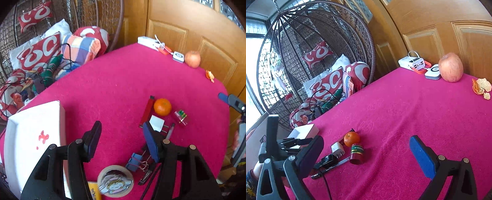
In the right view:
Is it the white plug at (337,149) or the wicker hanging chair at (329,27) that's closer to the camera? The white plug is closer.
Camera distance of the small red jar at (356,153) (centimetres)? I'd estimate 18.5 cm.
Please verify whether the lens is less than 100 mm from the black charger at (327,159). no
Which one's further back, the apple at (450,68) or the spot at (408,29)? The spot at (408,29) is further.
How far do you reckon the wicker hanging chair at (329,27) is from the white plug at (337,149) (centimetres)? The distance is about 102.3 cm.
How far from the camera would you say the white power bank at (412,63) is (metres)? About 0.389 m.
